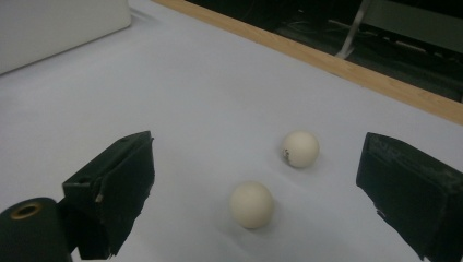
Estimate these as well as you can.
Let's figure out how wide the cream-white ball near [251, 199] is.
3.7 cm
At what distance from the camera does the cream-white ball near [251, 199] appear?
20.0 cm
